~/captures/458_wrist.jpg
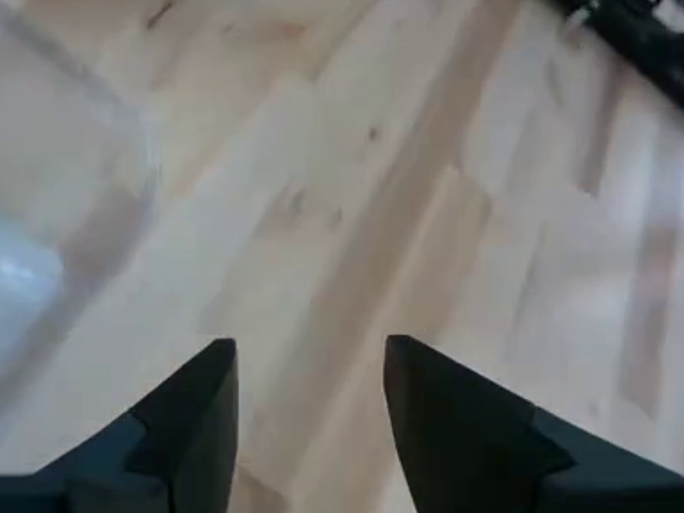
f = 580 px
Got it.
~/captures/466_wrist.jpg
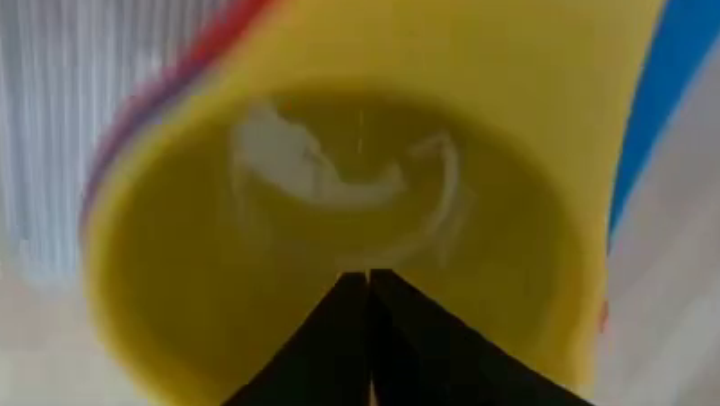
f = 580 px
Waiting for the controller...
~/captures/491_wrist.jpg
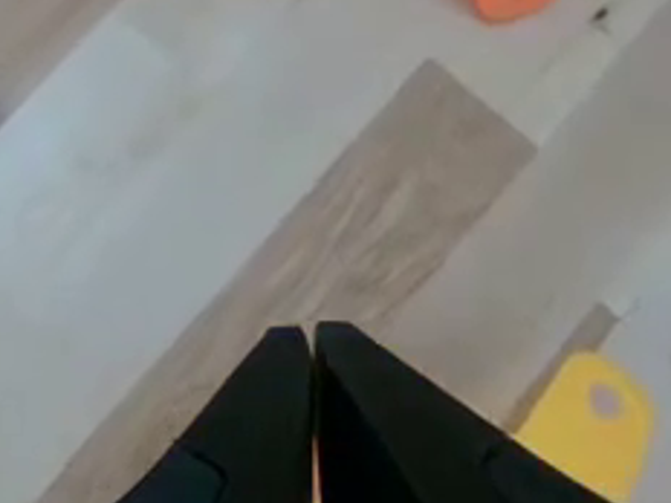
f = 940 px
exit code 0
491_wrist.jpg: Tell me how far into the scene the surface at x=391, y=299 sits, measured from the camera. About 294 mm.
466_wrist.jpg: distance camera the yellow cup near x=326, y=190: Roughly 148 mm from the viewpoint.
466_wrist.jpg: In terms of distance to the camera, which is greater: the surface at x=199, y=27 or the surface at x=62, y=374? The surface at x=62, y=374 lies farther out.
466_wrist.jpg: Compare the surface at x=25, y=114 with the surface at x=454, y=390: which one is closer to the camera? The nearer one is the surface at x=454, y=390.
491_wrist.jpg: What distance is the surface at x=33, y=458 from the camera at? Depth: 274 mm.
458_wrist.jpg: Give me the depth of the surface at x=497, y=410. 77 mm or so.
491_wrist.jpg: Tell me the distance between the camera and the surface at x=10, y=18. Roughly 289 mm from the viewpoint.
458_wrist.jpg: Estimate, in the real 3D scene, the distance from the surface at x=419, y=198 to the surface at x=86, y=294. Around 228 mm.
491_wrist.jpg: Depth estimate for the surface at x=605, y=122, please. It's 311 mm away.
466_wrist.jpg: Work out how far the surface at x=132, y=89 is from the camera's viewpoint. The camera is 135 mm from the surface at x=132, y=89.
